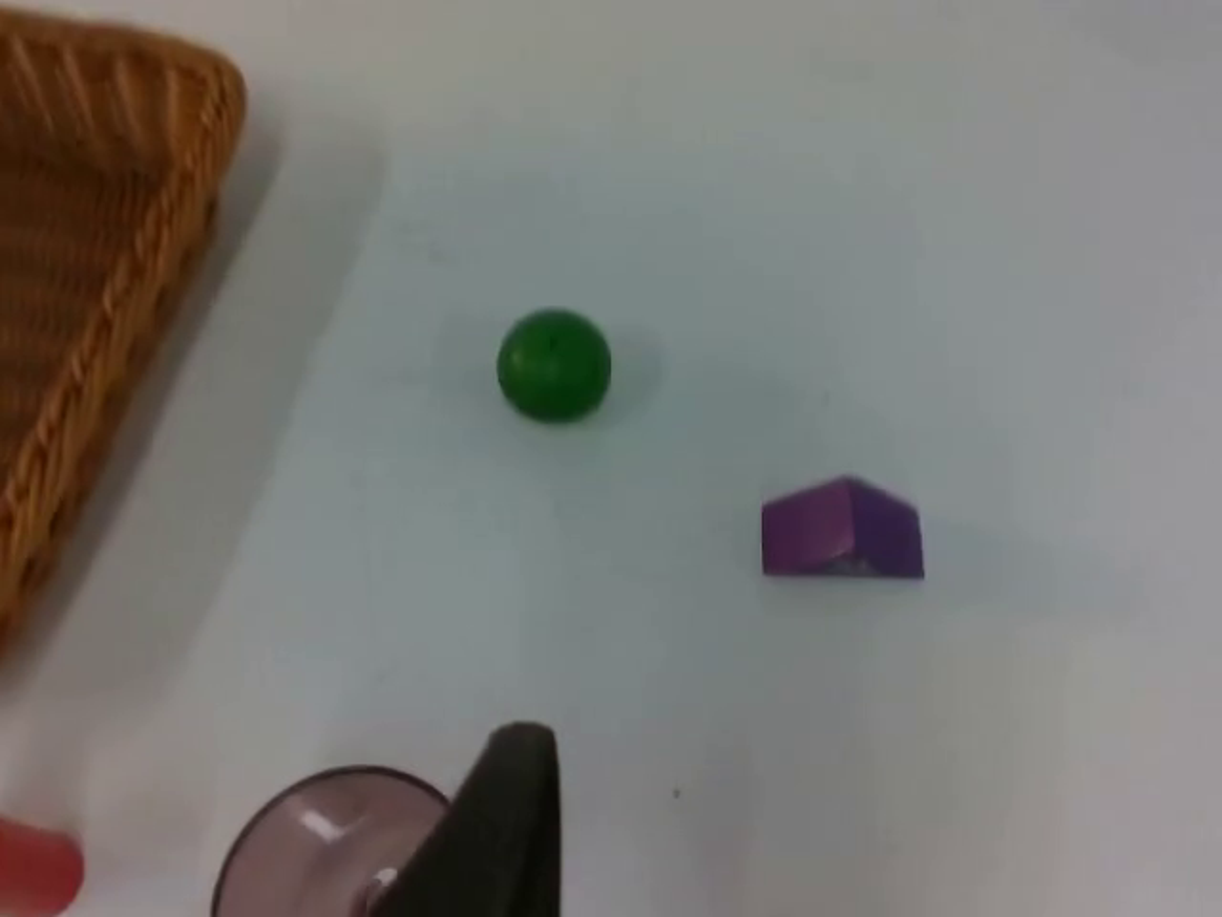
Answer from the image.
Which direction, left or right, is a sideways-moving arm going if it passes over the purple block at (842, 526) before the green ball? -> Left
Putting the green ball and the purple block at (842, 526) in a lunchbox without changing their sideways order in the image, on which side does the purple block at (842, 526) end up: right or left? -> Right
